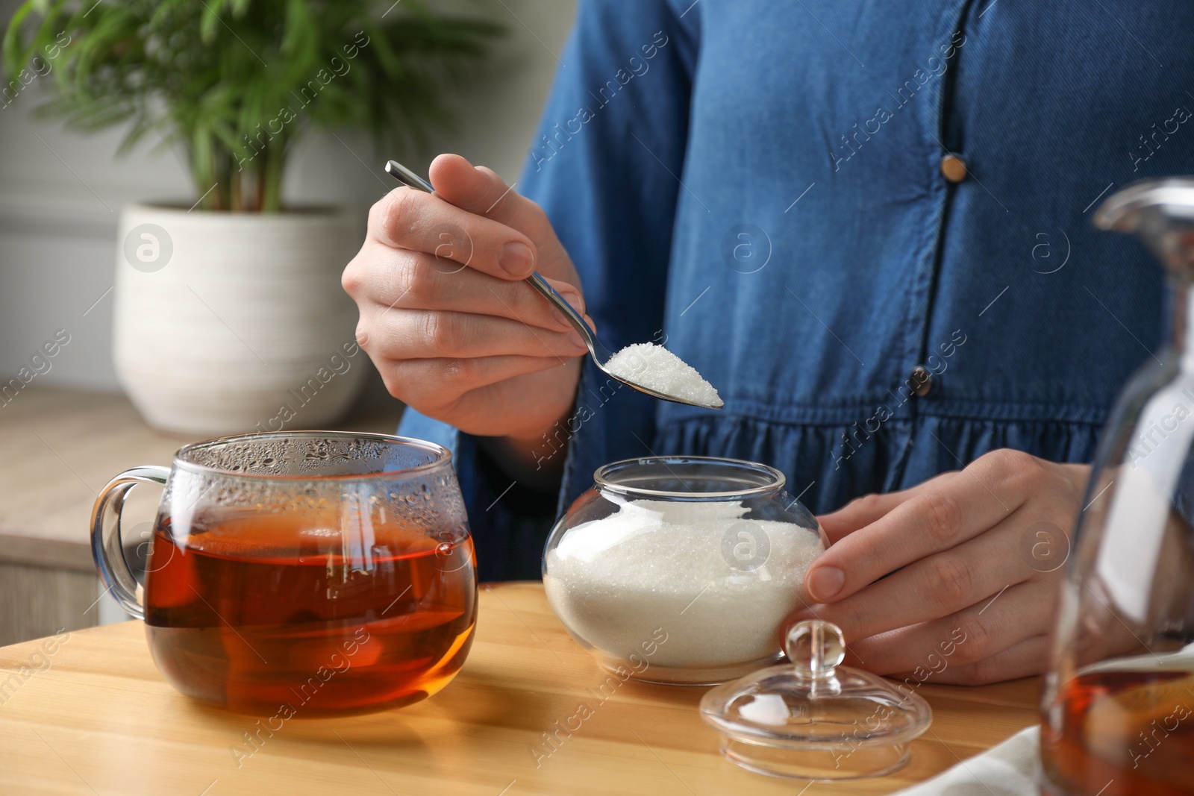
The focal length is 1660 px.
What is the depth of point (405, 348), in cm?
62.2
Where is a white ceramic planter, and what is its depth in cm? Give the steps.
Pixel: (236, 318)
Opposite edges: (115, 290), (363, 352)
Apparent size = √((363 − 115)² + (352 − 290)²) = 256 px
Actual size ≈ 18.7 cm
Depth = focal length × actual size / apparent size = 1660 × 18.7 / 256 = 121.3 cm
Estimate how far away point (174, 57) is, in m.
1.22
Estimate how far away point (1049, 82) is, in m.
0.70
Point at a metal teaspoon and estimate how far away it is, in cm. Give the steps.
Pixel: (551, 298)
Opposite edges: (386, 163), (718, 408)
Apparent size = √((718 − 386)² + (408 − 163)²) = 413 px
Actual size ≈ 14.9 cm
Depth = focal length × actual size / apparent size = 1660 × 14.9 / 413 = 59.9 cm
